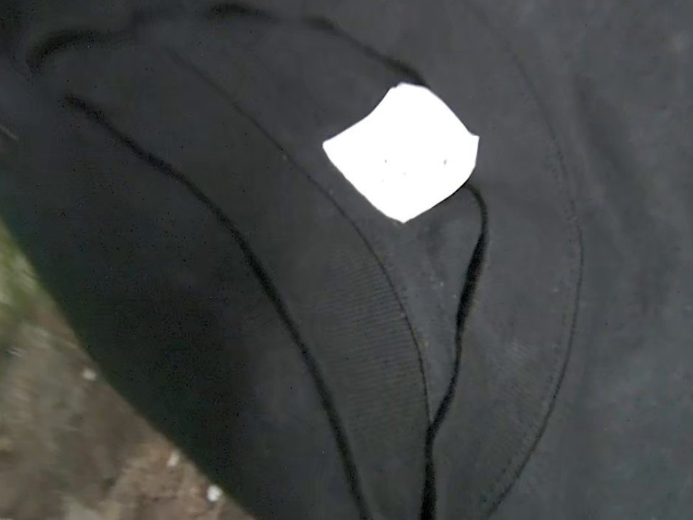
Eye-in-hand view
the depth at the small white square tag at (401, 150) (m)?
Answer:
0.136 m
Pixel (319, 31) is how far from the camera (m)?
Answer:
0.141 m
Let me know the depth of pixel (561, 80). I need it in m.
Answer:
0.128 m
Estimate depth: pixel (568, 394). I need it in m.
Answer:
0.123 m
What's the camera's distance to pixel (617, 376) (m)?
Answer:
0.123 m
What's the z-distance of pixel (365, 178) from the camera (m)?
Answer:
0.138 m
